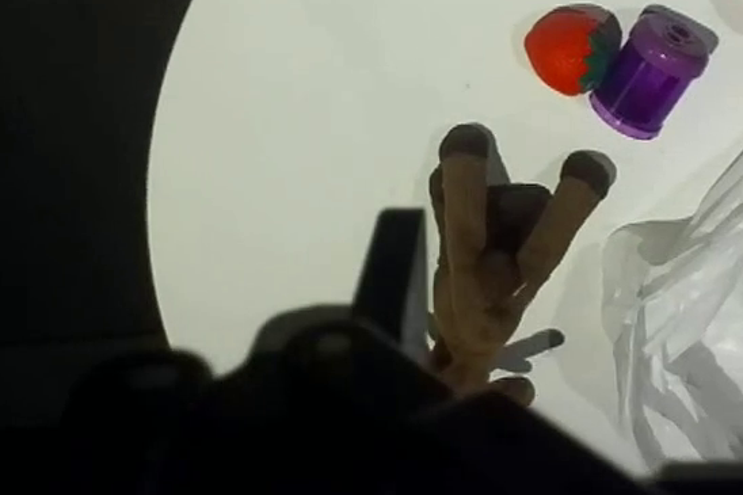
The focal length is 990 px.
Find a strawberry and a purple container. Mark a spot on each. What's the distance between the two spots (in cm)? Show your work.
Strawberry: at (574, 35), depth: about 54.8 cm
Purple container: at (658, 65), depth: about 53.5 cm
Difference in the image plane: about 4.8 cm
Depth difference = 54.8 - 53.5 = 1.3 cm
Distance = sqrt(difference in the image plane^2 + depth difference^2) = sqrt(4.8^2 + 1.3^2) = 5.0 cm
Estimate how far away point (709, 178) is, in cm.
61.5
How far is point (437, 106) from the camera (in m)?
0.622
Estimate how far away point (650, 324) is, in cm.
60.1
